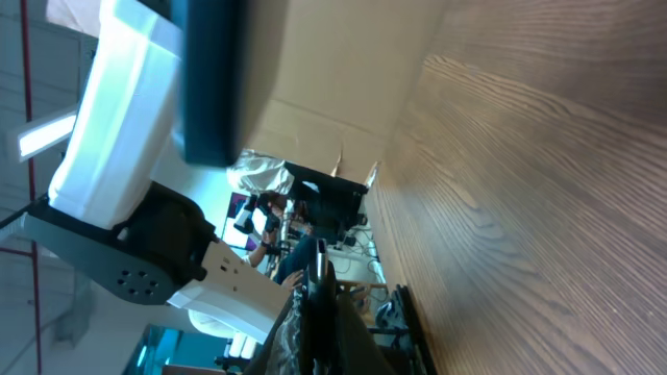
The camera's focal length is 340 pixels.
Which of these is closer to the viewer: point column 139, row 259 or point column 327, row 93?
Point column 139, row 259
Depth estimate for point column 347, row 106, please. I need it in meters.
0.882 meters
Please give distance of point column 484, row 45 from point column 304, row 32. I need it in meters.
0.421 meters
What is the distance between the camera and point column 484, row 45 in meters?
0.564 meters
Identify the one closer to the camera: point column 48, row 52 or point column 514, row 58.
Point column 514, row 58
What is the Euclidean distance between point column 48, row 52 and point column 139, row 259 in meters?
4.024 meters
